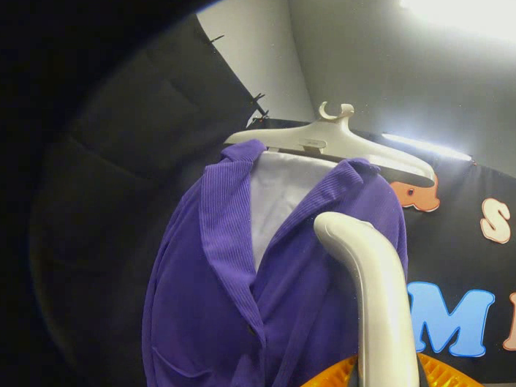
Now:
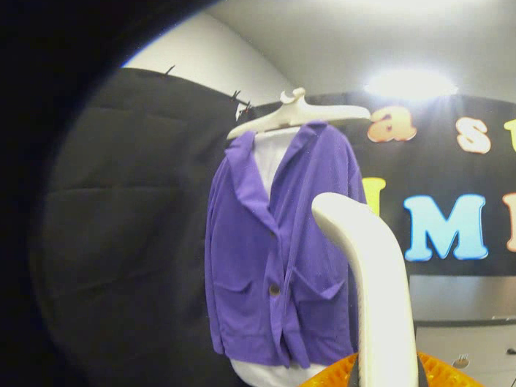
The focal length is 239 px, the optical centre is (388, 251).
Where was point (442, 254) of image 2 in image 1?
[437, 348]
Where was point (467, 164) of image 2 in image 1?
[483, 254]
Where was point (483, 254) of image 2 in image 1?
[480, 353]
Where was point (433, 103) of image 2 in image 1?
[463, 174]
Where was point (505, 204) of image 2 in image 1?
[511, 303]
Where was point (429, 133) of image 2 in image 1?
[452, 209]
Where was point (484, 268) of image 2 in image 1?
[477, 367]
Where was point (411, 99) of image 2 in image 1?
[442, 164]
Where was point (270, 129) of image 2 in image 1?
[289, 149]
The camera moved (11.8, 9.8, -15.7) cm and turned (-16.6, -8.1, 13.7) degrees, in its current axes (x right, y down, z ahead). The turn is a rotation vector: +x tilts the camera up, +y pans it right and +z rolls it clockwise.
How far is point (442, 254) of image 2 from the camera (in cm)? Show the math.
Match in image 1: (437, 348)
Lens distortion: too large to triangulate
Estimated depth ≈ 99.3 cm
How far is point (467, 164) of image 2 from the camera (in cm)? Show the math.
Match in image 1: (483, 254)
Lens distortion: too large to triangulate
Estimated depth ≈ 98.2 cm
